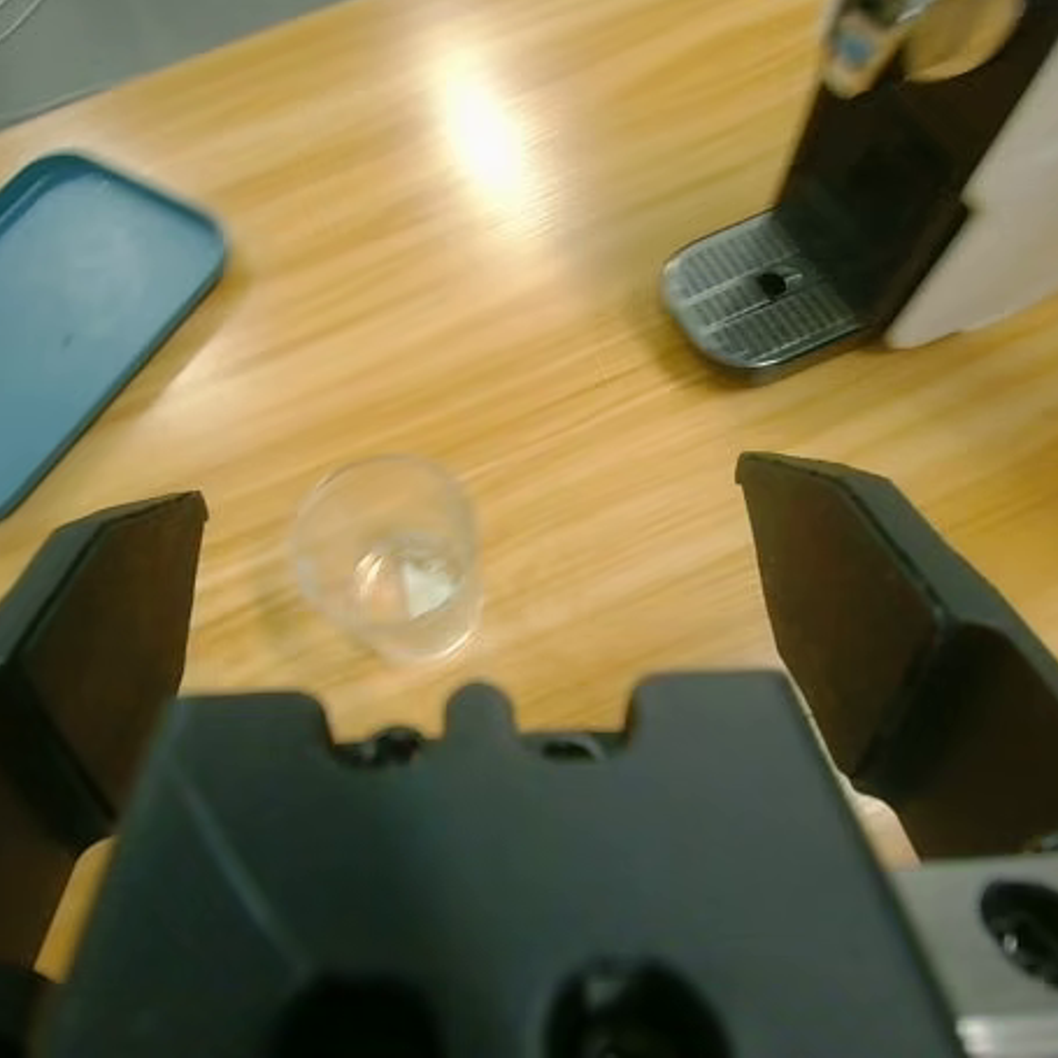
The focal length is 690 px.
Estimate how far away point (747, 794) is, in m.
0.051
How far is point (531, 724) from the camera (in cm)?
31.1
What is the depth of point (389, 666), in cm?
32.5
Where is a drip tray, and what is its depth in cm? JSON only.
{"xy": [754, 303], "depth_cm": 34.7}
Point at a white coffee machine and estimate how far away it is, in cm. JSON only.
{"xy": [991, 152], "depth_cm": 23.9}
